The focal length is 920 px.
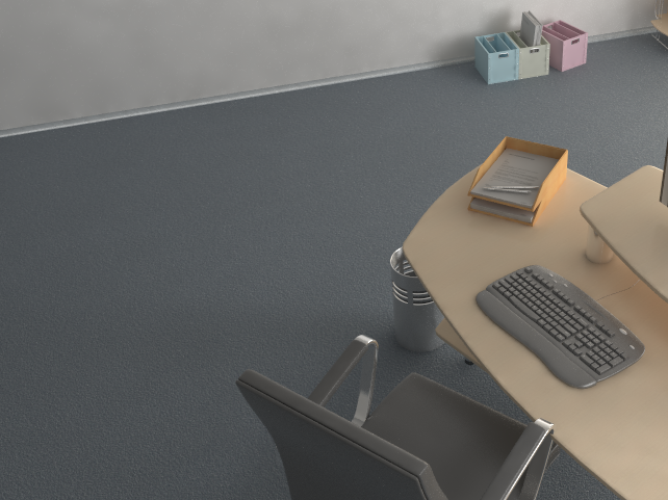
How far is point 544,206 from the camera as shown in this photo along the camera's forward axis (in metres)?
2.96

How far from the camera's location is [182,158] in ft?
16.0

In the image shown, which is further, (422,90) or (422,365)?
(422,90)

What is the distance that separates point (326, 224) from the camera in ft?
14.1

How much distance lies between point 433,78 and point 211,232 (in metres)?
1.81

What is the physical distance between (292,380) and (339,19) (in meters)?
2.50

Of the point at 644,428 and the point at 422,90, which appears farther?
the point at 422,90

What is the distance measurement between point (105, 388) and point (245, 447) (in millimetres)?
652

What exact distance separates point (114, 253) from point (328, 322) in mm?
1137

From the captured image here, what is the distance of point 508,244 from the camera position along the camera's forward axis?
284cm

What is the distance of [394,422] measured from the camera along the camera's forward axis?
256 cm

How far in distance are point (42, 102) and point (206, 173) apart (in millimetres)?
1155

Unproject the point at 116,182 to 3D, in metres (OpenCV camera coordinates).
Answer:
(-1.11, -0.35, 4.75)

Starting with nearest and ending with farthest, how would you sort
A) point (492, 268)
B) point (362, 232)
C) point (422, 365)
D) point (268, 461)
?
1. point (492, 268)
2. point (268, 461)
3. point (422, 365)
4. point (362, 232)

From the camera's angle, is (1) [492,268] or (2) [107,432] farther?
(2) [107,432]

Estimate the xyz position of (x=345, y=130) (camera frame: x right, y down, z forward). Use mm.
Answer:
(65, -647, 4966)

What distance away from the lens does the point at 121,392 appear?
3.54m

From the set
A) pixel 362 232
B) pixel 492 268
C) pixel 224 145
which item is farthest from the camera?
pixel 224 145

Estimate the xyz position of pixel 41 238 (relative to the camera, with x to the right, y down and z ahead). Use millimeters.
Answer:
(-1372, -56, 4404)

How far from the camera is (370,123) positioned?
16.4 ft

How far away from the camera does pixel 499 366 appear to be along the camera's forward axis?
2432 mm

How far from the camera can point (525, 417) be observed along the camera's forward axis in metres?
3.24

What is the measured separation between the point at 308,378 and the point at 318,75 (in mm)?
2433
